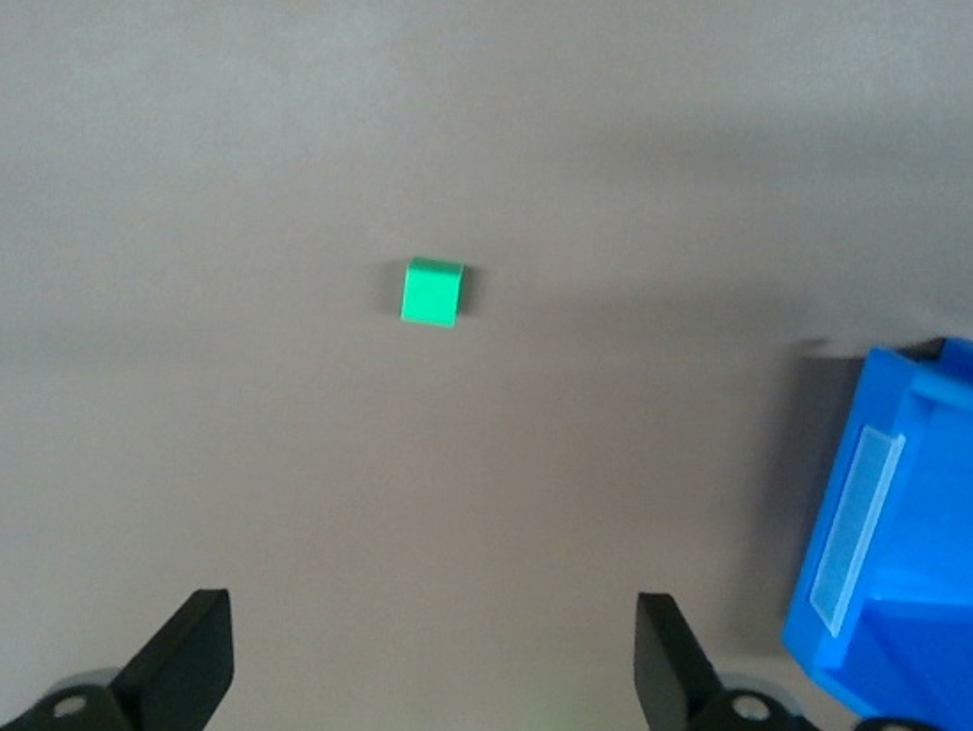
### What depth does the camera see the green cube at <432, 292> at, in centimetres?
Somewhere near 43.8 centimetres.

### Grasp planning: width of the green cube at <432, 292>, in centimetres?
I'd put it at 3.7 centimetres.

